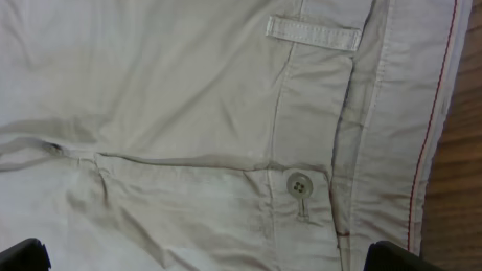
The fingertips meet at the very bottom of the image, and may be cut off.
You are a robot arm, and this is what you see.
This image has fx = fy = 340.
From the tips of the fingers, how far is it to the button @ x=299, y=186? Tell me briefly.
Looks like 6.0 inches.
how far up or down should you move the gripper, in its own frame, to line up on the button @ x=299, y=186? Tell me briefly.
Move 2.3 inches down.
